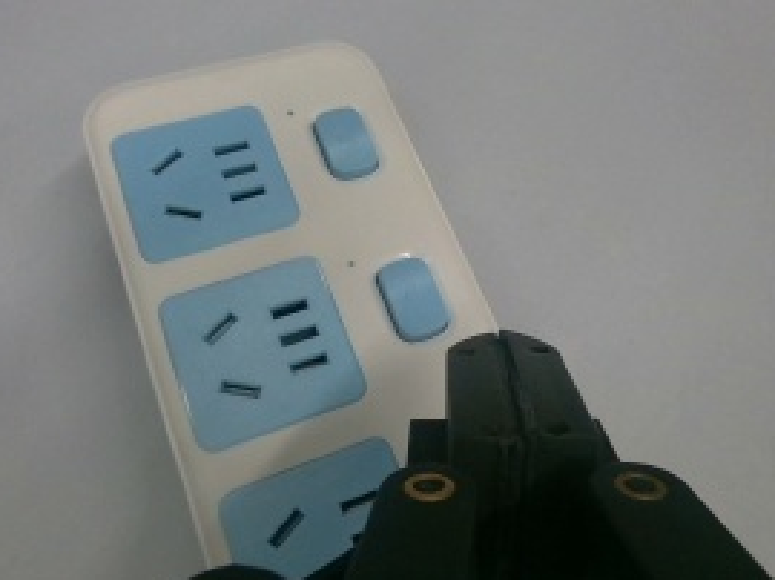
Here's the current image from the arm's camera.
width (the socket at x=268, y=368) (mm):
34
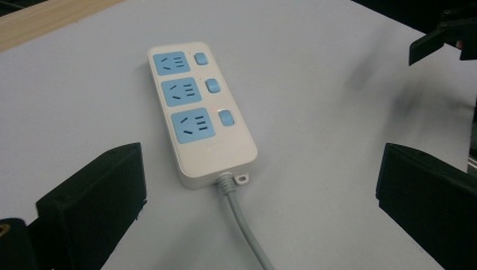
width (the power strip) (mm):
69
